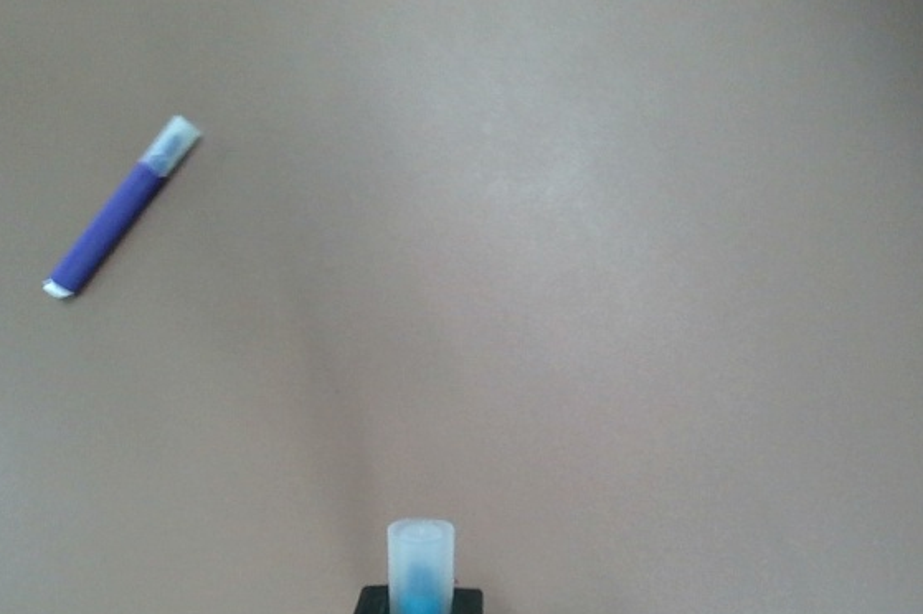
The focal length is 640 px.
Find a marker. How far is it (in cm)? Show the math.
Position in the image: (175, 139)
Endpoints: (55, 296), (189, 123)
Span in the image = √((189 − 55)² + (296 − 123)²) = 219 px
Actual span ≈ 13.3 cm
Depth = focal length × actual span / span in the image = 640 × 13.3 / 219 = 38.9 cm
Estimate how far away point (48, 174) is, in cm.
40.3
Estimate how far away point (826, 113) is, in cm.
32.8
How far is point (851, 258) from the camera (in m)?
0.321
